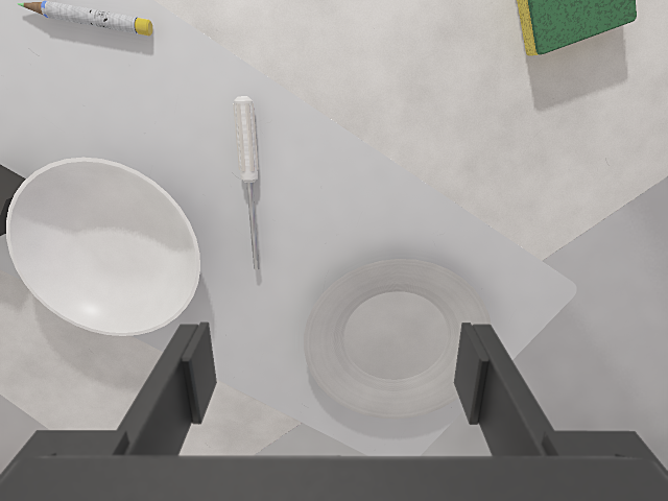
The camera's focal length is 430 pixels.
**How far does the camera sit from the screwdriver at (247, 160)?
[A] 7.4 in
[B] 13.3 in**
B

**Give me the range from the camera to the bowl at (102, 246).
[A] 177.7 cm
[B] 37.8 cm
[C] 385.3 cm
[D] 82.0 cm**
B

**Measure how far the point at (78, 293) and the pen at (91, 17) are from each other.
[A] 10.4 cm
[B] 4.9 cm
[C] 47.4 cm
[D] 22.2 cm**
D

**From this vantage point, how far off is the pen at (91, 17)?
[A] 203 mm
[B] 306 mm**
B

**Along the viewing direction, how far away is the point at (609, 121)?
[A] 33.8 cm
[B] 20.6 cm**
A

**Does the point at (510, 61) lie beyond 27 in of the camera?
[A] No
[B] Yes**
A

